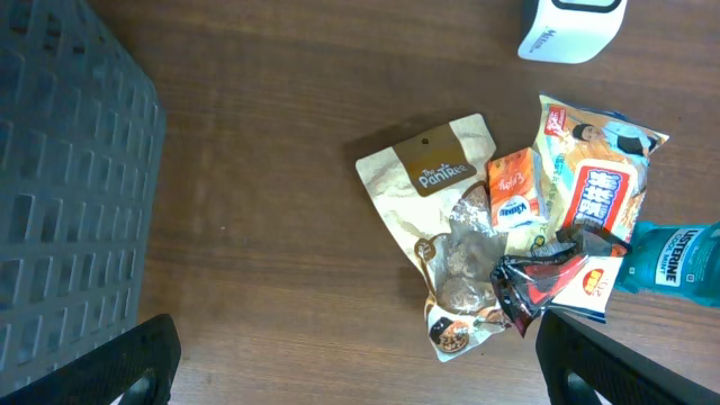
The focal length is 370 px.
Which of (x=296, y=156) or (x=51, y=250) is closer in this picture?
(x=51, y=250)

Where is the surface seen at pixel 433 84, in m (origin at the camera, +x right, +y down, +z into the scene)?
(0.084, -0.136, 0.418)

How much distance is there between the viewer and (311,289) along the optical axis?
1.278 feet

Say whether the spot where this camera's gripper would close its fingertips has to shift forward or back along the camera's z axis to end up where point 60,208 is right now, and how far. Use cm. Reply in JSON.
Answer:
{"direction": "forward", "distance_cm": 14.5}

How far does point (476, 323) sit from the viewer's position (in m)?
0.37

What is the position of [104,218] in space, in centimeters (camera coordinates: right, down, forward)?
(-21.0, 1.3, 29.6)

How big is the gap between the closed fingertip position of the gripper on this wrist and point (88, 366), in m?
0.06

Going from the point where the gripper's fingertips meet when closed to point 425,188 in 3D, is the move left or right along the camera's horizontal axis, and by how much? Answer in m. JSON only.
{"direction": "right", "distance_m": 0.066}

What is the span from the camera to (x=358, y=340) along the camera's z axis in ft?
1.27

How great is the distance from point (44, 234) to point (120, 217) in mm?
95

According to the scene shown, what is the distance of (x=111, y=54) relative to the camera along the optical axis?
11.19 inches

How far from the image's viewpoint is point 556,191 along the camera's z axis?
383mm

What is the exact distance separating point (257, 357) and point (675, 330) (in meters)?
0.46

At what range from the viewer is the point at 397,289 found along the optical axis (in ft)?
1.29

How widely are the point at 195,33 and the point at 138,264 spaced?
0.864ft

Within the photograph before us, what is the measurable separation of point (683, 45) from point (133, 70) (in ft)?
1.99

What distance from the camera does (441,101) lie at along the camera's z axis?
1.365 feet

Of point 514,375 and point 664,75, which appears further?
point 664,75

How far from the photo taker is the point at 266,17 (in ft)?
1.37

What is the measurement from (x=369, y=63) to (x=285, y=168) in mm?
154

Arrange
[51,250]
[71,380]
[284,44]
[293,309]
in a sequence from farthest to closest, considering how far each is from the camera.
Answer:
[284,44] > [293,309] > [51,250] > [71,380]

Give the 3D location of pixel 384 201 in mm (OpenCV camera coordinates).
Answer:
(23, -1, 363)

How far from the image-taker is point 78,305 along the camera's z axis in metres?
0.27

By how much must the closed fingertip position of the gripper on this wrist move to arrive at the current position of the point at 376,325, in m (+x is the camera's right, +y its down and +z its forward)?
(0.018, 0.097, 0.293)

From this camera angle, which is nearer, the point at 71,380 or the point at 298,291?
the point at 71,380

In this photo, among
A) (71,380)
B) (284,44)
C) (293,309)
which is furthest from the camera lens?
(284,44)
